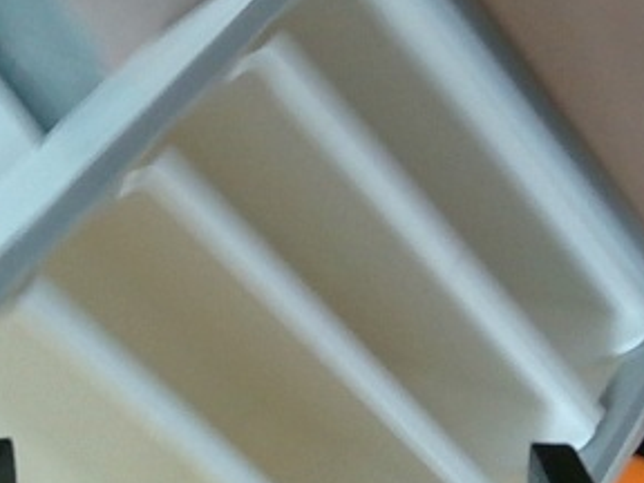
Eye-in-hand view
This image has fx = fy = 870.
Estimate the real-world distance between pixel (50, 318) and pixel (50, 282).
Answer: roughly 1.6 centimetres
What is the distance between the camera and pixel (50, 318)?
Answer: roughly 30.7 centimetres
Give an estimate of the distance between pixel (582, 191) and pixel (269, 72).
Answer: roughly 16.9 centimetres
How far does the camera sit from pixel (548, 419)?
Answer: roughly 44.6 centimetres
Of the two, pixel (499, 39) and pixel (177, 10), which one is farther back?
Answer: pixel (177, 10)
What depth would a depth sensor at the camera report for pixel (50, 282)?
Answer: roughly 31.6 centimetres
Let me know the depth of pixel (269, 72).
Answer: roughly 35.3 centimetres
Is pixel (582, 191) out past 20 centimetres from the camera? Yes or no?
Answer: yes
